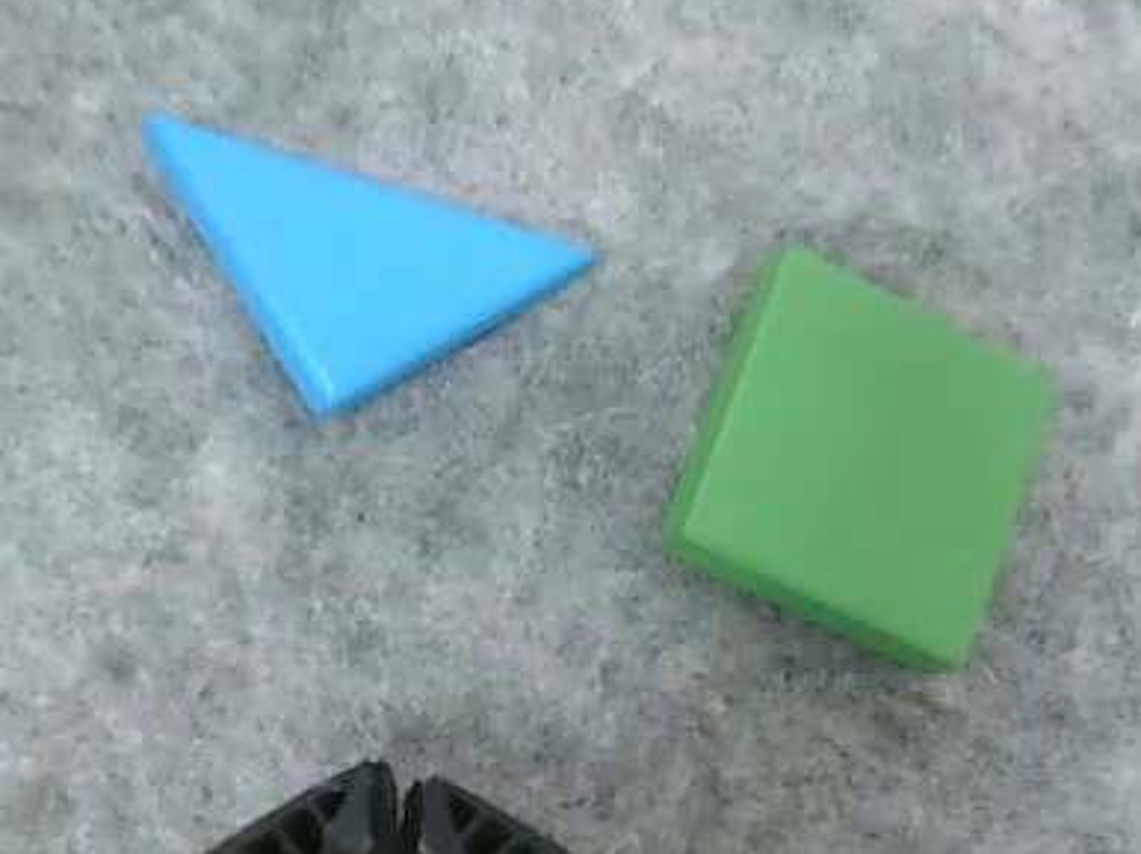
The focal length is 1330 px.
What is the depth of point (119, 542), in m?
0.136
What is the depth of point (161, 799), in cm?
13.4
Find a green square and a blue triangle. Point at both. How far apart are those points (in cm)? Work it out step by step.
Green square: pixel (849, 492), depth ≈ 14.2 cm
Blue triangle: pixel (365, 279), depth ≈ 13.6 cm
Difference in the image plane ≈ 5.5 cm
Depth difference = 14.2 − 13.6 = 0.6 cm
Straight-line distance = √(difference in the image plane² + depth difference²) = √(5.5² + 0.6²) = 5.5 cm
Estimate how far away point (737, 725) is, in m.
0.147
